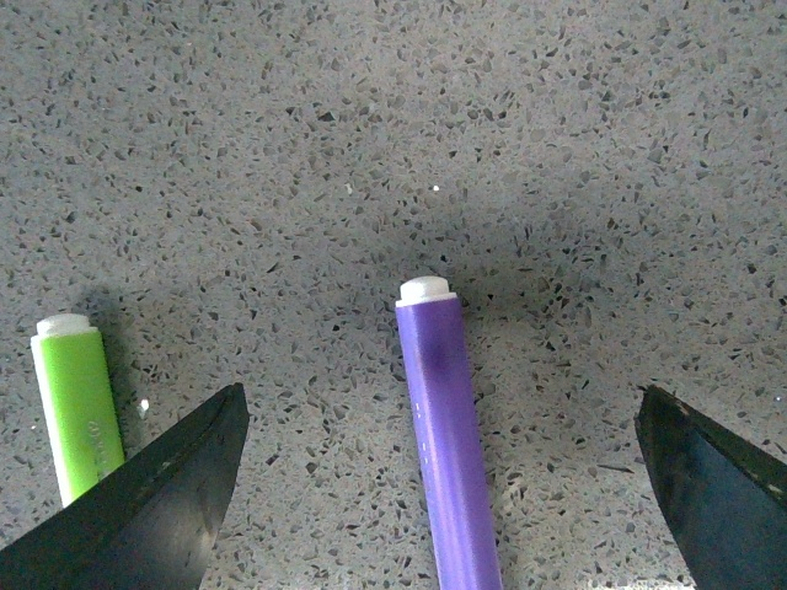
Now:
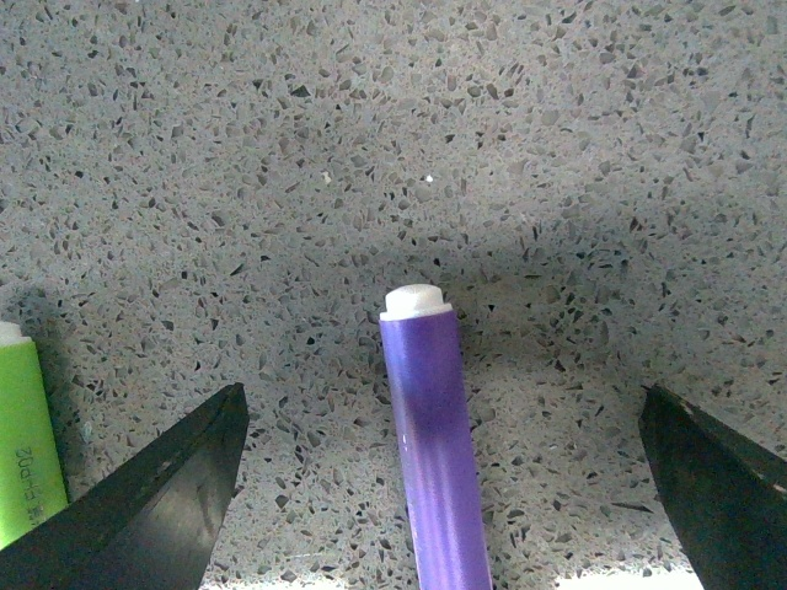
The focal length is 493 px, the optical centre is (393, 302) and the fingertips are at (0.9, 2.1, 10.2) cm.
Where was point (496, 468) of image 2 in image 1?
[497, 436]
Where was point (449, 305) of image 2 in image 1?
[454, 294]
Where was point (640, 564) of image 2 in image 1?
[623, 519]
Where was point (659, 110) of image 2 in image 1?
[630, 127]
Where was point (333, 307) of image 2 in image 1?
[355, 299]
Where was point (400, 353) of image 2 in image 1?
[413, 337]
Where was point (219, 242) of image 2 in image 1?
[257, 244]
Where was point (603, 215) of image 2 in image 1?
[584, 217]
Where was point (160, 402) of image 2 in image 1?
[206, 383]
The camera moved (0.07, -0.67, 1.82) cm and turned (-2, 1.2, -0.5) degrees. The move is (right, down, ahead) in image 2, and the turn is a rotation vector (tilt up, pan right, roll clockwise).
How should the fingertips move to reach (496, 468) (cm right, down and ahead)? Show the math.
Match in image 1: (497, 436)
Lens distortion: small
Corrected for the turn = (497, 436) rotated by (2, -1.2, 0.5) degrees = (484, 418)
Parallax in y = 418 - 468 = -50 px
Pixels from centre = 418 - 302 = 116 px
Depth = (focal length * move down - pixels from centre * move ahead) / parallax = (493 * (-0.67) - 116 * 1.82) / (-50) = (-330.31 - 211.12) / (-50) = -541.43 / (-50) = 10.8 cm
Right of the camera = (x - centre x) * depth / focal length = (496 - 393) * 10.8 / 493 = 2.3 cm
Down from the camera = (y - centre y) * depth / focal length = (468 - 302) * 10.8 / 493 = 3.6 cm
Offset = (right, down, depth) - fingertips = (2.3, 3.6, 10.8) - (0.9, 2.1, 10.2) = (1.4, 1.5, 0.6) cm
Between the fingers? maybe
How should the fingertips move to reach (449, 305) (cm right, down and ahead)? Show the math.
Match in image 1: (454, 294)
Lens distortion: small
Corrected for the turn = (454, 294) rotated by (2, -1.2, 0.5) degrees = (444, 277)
Parallax in y = 277 - 305 = -28 px
Pixels from centre = 277 - 302 = -25 px
Depth = (focal length * move down - pixels from centre * move ahead) / parallax = (493 * (-0.67) - (-25) * 1.82) / (-28) = (-330.31 - (-45.5)) / (-28) = -284.81 / (-28) = 10.2 cm
Right of the camera = (x - centre x) * depth / focal length = (449 - 393) * 10.2 / 493 = 1.2 cm
Down from the camera = (y - centre y) * depth / focal length = (305 - 302) * 10.2 / 493 = 0.1 cm
Offset = (right, down, depth) - fingertips = (1.2, 0.1, 10.2) - (0.9, 2.1, 10.2) = (0.3, -2.0, 0.0) cm
Between the fingers? no
